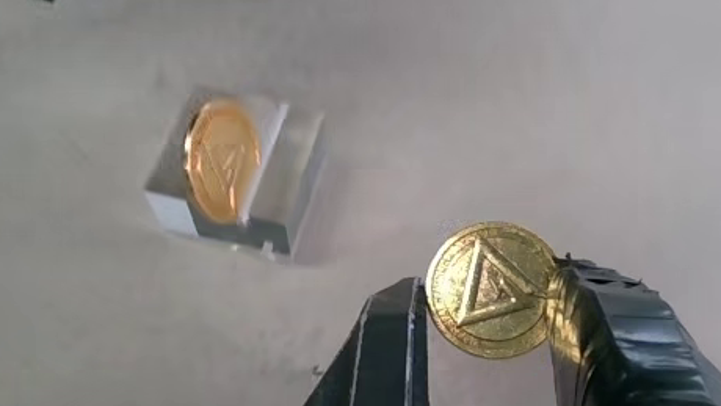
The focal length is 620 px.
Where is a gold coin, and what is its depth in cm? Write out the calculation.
Position in the image: (491, 271)
Edges: (480, 355), (496, 223)
Size in the image = √((496 − 480)² + (355 − 223)²) = 133 px
Actual size ≈ 2.1 cm
Distance = focal length × actual size ÷ size in the image = 620 × 2.1 ÷ 133 = 9.8 cm
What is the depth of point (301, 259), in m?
0.14
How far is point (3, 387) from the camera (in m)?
0.12
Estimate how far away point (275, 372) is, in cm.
12.7
